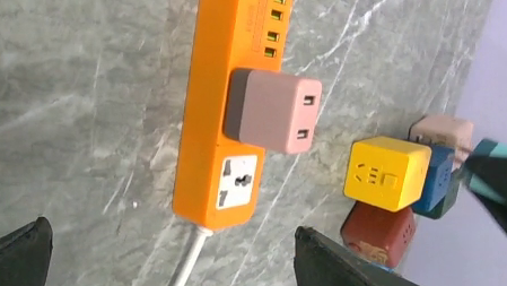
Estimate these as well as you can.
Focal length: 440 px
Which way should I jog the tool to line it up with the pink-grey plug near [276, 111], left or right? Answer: right
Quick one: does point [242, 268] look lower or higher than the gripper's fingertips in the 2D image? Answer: lower
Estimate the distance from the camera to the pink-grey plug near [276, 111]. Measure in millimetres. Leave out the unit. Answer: 231
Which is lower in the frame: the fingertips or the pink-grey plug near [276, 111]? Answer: the fingertips
